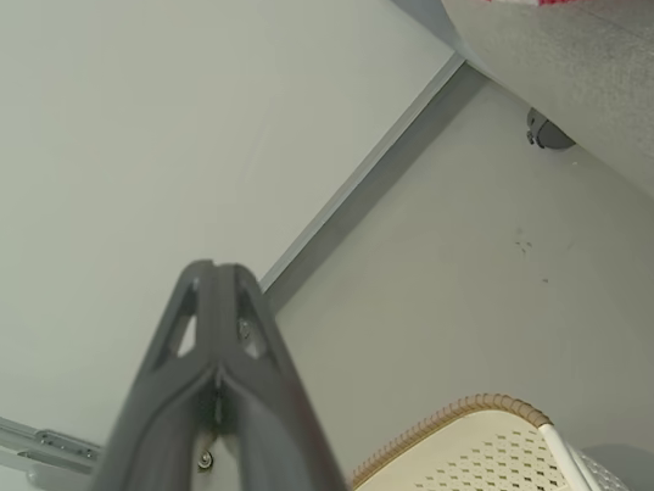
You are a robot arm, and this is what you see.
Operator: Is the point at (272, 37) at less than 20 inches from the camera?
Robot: no
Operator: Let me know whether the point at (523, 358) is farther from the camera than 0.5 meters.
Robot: yes
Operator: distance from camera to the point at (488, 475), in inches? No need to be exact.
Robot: ~21 inches
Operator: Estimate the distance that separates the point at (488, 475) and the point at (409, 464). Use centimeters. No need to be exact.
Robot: ~7 centimeters
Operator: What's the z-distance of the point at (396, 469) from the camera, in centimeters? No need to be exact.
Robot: ~54 centimeters
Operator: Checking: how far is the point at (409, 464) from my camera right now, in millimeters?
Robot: ~533 millimeters
